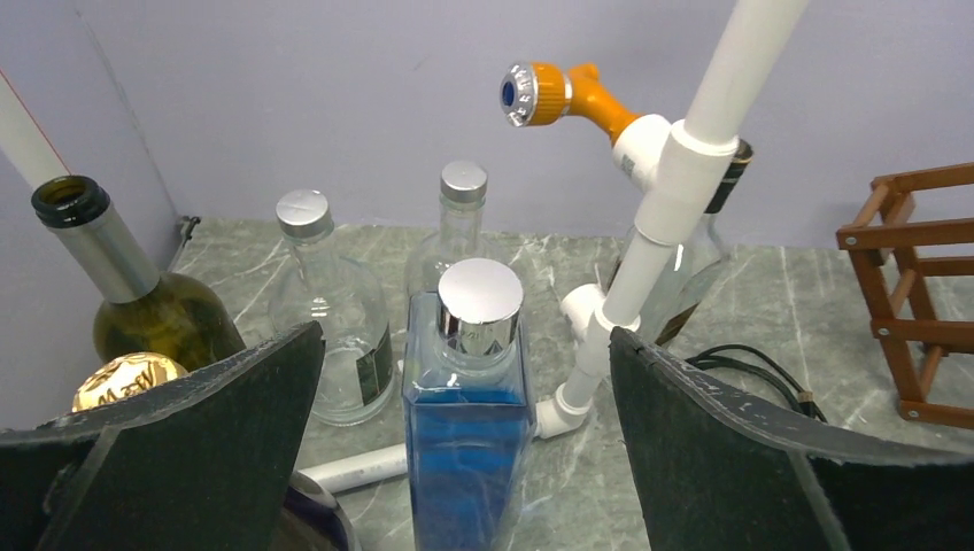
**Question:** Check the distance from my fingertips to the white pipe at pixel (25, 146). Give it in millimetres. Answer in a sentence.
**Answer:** From the fingertips, the distance to the white pipe at pixel (25, 146) comes to 355 mm.

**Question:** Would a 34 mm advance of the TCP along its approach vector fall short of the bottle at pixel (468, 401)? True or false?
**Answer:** False

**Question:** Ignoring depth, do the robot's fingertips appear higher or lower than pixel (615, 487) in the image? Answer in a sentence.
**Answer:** In the image, the robot's fingertips appear higher than pixel (615, 487).

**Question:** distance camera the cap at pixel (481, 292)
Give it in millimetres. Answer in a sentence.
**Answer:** Measured from the camera, the cap at pixel (481, 292) is 196 mm away.

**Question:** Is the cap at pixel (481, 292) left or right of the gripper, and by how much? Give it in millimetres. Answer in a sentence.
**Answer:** Lining my fingers up with the cap at pixel (481, 292) takes a sideways move of 4 mm to the right.

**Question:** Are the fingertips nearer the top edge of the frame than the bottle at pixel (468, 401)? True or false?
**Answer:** True.

